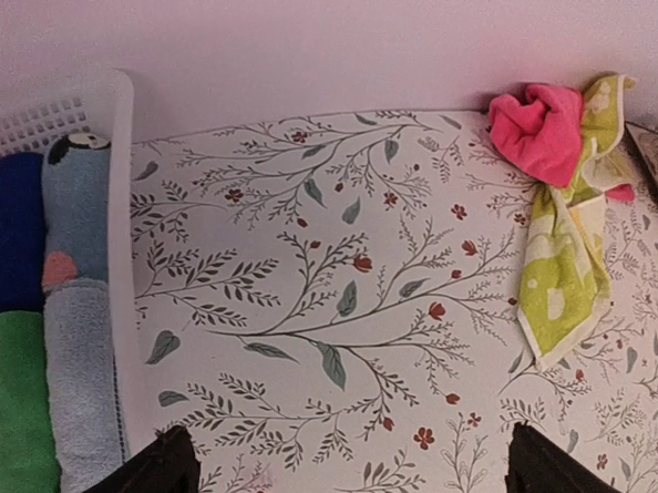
<question>what's the forward distance to the lime-yellow terry towel at pixel (565, 285) from the fingertips along the tool axis
Report lengths in metres.</question>
<answer>0.233 m.</answer>
<question>The gripper needs to line up with the lime-yellow terry towel at pixel (565, 285); what side-to-side move does that take? Report lengths in metres.</question>
<answer>Right 0.214 m.</answer>
